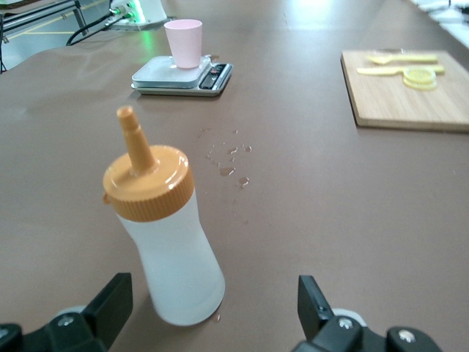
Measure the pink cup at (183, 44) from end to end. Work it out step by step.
Actual size: about 9.6 cm
Edge pixels: (183, 19), (183, 67)
Size in the image = 67 - 19 = 48 px
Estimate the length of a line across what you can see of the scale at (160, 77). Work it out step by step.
Actual size: about 20.6 cm
Edge pixels: (134, 74), (230, 77)
Size in the image = sqrt((230 - 134)^2 + (77 - 74)^2) = 96 px
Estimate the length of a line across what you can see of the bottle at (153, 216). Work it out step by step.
Actual size: about 4.8 cm
Edge pixels: (123, 226), (197, 203)
Size in the image = sqrt((197 - 123)^2 + (226 - 203)^2) = 77 px
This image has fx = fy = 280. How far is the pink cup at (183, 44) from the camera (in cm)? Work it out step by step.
Distance = focal length * actual size / size in the image = 280 * 9.6 / 48 = 56.0 cm
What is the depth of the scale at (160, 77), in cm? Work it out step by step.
Distance = focal length * actual size / size in the image = 280 * 20.6 / 96 = 60.1 cm
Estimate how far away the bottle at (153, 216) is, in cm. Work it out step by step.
Distance = focal length * actual size / size in the image = 280 * 4.8 / 77 = 17.5 cm
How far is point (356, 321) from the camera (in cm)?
10.4
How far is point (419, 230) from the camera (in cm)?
31.6
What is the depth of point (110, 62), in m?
0.782
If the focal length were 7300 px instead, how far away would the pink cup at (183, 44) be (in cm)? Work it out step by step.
Distance = focal length * actual size / size in the image = 7300 * 9.6 / 48 = 1460.0 cm
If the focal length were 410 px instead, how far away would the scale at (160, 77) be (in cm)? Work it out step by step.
Distance = focal length * actual size / size in the image = 410 * 20.6 / 96 = 88.0 cm
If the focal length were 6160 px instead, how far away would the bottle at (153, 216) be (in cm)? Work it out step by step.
Distance = focal length * actual size / size in the image = 6160 * 4.8 / 77 = 384.0 cm
